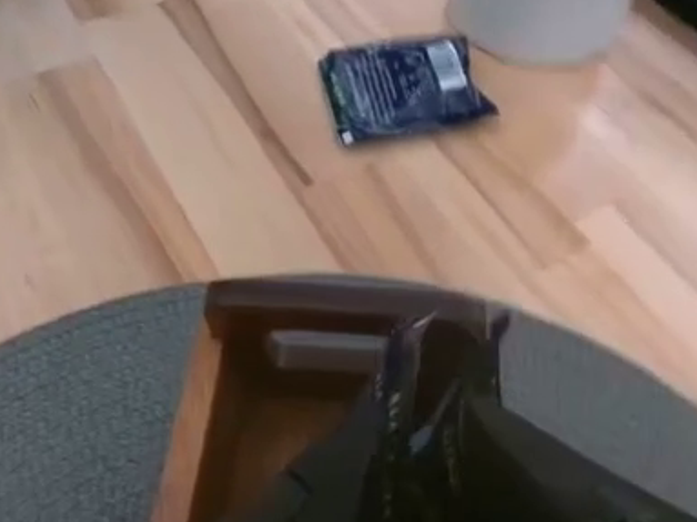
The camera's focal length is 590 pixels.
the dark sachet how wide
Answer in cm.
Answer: 6.4 cm
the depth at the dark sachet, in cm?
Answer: 27.3 cm
